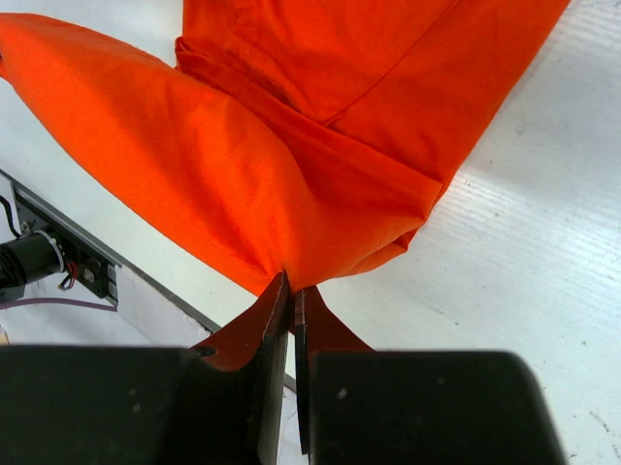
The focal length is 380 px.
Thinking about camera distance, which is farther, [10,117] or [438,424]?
[10,117]

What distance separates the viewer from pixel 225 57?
0.864 ft

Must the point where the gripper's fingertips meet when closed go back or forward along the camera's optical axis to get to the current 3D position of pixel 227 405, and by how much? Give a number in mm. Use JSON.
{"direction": "back", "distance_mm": 102}

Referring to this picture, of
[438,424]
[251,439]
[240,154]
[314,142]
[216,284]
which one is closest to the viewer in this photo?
[438,424]

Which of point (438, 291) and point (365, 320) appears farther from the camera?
point (365, 320)

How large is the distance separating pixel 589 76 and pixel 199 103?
0.602 ft

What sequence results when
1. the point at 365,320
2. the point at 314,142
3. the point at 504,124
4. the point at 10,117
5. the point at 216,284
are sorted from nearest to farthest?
the point at 504,124
the point at 314,142
the point at 365,320
the point at 216,284
the point at 10,117

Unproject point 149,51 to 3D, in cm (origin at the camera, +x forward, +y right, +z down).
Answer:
(31.6, -13.5, -15.7)

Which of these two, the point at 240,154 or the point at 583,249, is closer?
the point at 240,154

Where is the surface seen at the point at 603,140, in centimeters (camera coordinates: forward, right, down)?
(18.4, 14.3, -4.8)

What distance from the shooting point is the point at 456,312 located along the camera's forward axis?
0.259 m

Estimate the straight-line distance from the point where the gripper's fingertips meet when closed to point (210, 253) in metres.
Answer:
0.042

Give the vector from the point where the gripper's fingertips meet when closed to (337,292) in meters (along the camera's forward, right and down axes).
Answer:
(0.158, 0.028, 0.027)

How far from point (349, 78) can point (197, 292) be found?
0.917 ft

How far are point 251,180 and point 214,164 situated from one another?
0.067 ft

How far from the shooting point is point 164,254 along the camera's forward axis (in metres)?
0.415

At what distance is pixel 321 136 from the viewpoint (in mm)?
240

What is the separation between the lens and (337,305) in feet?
1.025

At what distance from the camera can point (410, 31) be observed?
0.199 m

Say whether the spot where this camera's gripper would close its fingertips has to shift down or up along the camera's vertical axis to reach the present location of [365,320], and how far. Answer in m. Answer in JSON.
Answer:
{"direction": "down", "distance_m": 0.049}

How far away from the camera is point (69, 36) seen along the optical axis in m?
0.186

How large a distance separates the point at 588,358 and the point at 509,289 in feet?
0.196

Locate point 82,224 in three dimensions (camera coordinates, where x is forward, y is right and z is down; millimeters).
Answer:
(486, -294, -18)

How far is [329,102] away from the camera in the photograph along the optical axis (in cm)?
23.6

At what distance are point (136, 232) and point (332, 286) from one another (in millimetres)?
250

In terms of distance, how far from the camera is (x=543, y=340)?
0.235 metres

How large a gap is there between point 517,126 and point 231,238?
0.526 ft
